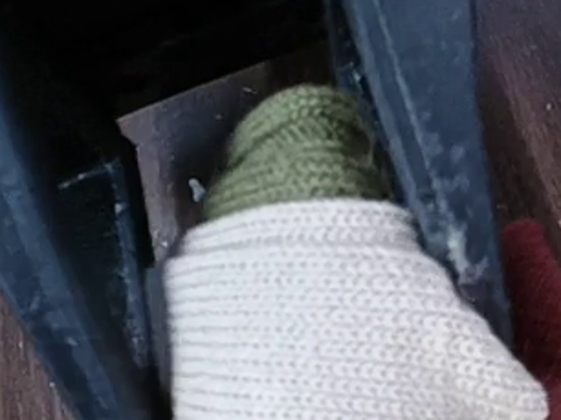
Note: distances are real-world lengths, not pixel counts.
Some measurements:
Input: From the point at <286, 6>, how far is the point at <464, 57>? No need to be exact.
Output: ~2in
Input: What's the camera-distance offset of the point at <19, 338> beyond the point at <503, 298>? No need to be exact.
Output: ~4in
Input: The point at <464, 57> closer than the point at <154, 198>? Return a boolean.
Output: true
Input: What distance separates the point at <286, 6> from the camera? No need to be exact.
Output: ~4in
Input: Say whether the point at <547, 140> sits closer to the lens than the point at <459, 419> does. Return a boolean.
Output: false
